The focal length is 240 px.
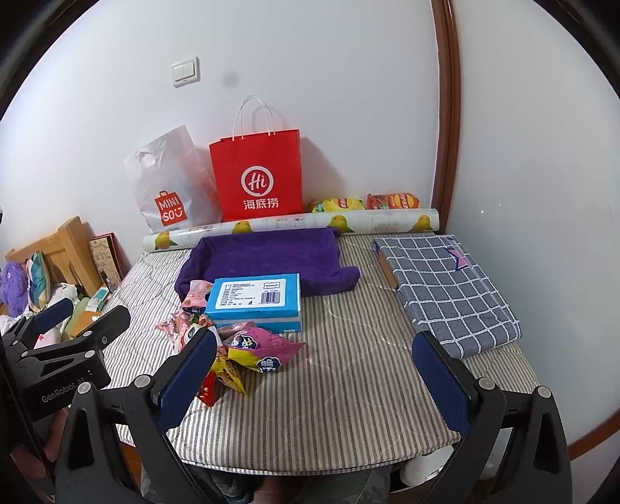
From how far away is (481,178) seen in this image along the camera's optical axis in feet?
1.752

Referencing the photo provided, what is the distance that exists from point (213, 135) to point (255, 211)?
0.926 ft

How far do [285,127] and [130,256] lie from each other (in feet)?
2.661

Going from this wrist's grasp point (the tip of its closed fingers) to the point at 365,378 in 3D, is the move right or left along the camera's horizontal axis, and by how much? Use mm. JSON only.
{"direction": "right", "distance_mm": 72}

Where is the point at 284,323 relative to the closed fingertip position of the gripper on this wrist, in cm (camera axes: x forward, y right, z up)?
(24.0, -5.0, -5.8)

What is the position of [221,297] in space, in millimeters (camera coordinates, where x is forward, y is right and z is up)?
(372, -155, -56)

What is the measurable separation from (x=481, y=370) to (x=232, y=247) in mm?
609

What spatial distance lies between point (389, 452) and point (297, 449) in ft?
0.376

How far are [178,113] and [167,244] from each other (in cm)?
40.6

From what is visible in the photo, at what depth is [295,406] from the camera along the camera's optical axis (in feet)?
0.917

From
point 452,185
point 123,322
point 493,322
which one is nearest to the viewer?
point 123,322

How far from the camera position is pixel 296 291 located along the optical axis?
15.04 inches

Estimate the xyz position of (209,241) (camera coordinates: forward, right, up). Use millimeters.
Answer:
(582, -278, 59)

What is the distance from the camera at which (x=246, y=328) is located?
0.316 metres

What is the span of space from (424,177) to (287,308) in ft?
2.192

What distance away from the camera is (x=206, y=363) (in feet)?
0.309

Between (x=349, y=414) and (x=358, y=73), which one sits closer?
(x=349, y=414)

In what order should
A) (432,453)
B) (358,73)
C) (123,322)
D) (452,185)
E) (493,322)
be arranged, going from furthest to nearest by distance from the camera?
(452,185) → (358,73) → (493,322) → (432,453) → (123,322)

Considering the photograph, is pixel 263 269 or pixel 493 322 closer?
pixel 493 322

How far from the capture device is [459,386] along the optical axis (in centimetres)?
6.5

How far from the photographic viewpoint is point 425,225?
24.39 inches

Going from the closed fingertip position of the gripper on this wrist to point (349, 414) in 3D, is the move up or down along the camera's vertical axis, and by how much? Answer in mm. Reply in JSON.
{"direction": "down", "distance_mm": 162}

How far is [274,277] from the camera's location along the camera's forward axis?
1.351 ft

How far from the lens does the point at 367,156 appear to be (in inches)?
26.59

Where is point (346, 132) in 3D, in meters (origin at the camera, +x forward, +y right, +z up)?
(0.629, 0.095, 0.392)

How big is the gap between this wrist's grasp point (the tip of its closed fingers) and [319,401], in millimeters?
217
